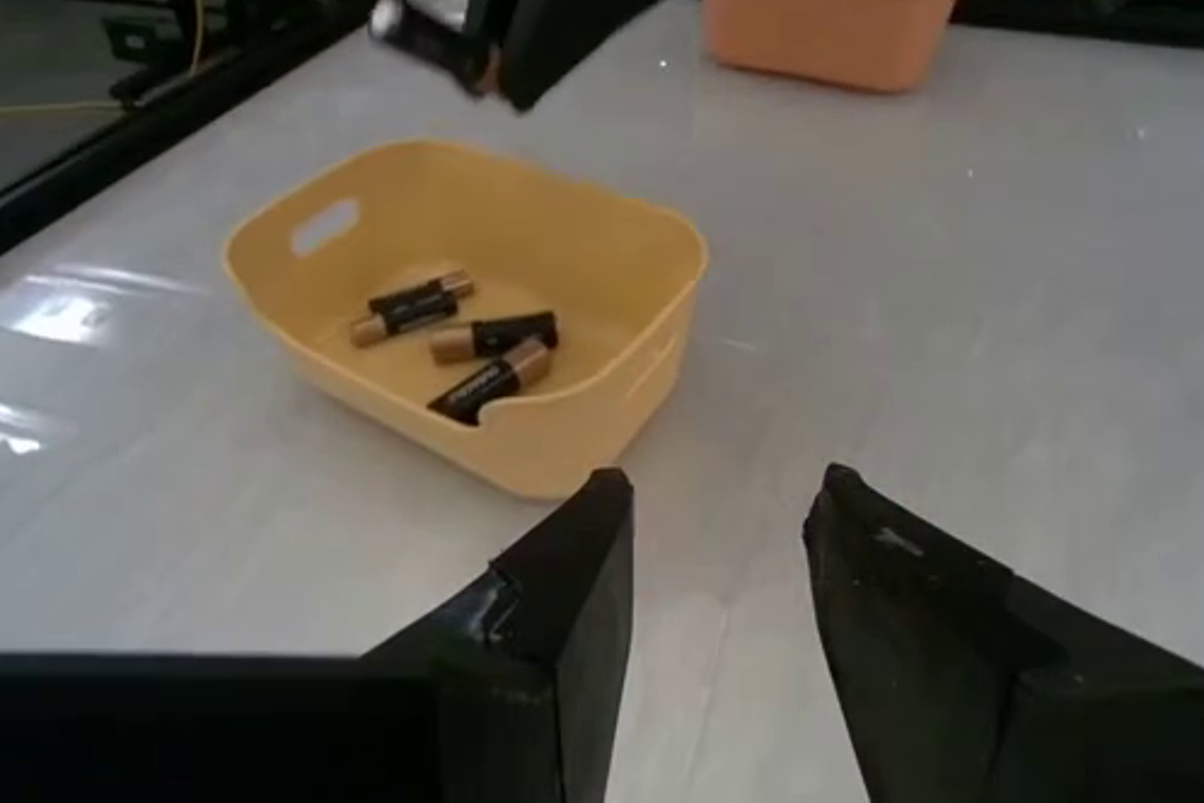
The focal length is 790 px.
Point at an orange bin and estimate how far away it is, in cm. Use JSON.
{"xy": [842, 27], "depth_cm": 46.3}
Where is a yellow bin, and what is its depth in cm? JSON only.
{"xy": [429, 209], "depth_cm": 32.8}
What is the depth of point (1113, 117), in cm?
45.0
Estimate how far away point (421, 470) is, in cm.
27.1
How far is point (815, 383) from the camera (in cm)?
29.8
